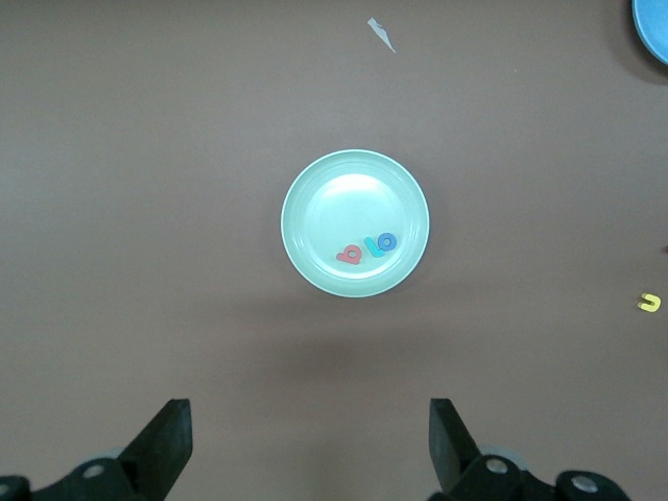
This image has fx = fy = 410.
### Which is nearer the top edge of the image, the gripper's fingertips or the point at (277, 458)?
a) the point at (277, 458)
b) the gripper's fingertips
b)

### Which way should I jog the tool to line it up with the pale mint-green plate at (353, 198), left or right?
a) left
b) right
b)

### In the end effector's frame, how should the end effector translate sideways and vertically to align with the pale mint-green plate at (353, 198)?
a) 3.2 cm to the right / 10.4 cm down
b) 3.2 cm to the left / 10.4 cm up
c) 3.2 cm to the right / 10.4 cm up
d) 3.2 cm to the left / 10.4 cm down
c)

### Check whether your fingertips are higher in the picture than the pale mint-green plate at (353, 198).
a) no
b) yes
a)

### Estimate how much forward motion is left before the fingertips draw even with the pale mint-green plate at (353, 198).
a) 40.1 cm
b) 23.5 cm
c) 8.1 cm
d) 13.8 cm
a)

